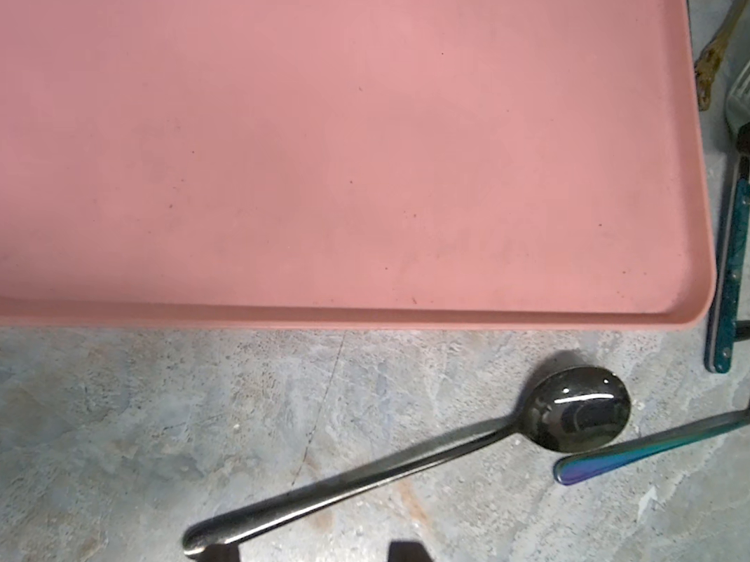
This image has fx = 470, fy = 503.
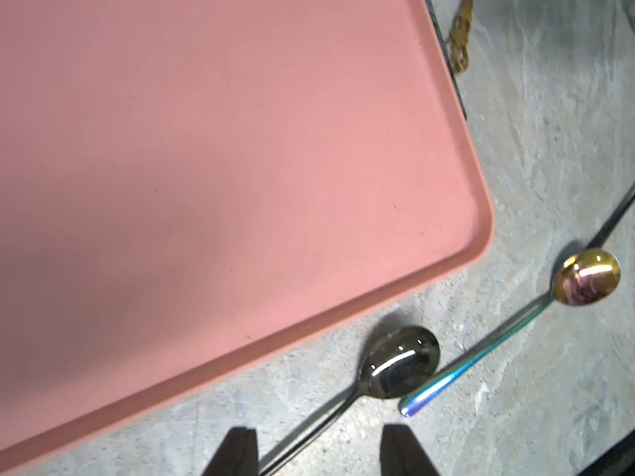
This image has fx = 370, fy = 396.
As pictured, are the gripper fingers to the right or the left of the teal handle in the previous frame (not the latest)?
left
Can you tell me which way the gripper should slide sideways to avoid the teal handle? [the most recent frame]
left
